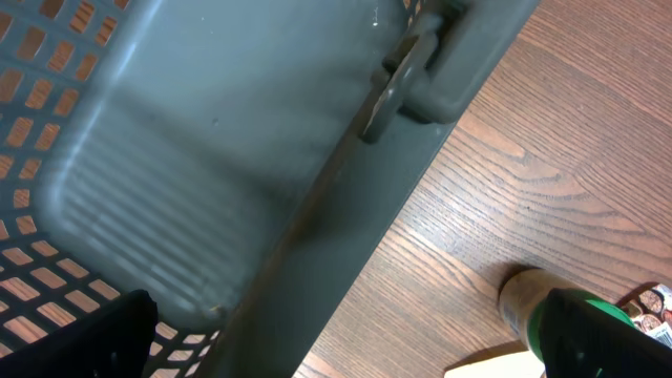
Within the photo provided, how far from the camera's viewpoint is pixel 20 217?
30.2 centimetres

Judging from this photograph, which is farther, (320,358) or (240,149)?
(320,358)

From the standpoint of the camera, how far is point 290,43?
305 mm

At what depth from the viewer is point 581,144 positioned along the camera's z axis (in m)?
0.315

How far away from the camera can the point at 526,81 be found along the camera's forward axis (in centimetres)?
31.7

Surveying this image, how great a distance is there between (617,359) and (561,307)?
0.021 m

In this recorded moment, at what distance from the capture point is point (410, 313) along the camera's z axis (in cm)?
33.7

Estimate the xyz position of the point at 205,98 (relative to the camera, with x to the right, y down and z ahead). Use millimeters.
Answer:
(-121, -85, 314)

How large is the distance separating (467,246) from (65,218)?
391 millimetres

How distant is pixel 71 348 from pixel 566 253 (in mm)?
372

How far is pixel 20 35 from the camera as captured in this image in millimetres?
242

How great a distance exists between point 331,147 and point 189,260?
0.173m

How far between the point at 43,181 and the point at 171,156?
0.121 m

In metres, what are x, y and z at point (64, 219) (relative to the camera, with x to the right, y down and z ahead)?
(-0.264, 0.029, 0.328)

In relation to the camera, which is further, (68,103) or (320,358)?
(320,358)

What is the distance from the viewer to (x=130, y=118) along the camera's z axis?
0.320m

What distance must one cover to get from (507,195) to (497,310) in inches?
4.39

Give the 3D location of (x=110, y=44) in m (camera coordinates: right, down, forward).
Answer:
(-0.201, -0.130, 0.301)

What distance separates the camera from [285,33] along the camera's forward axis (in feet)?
1.001

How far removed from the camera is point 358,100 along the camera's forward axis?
304 mm
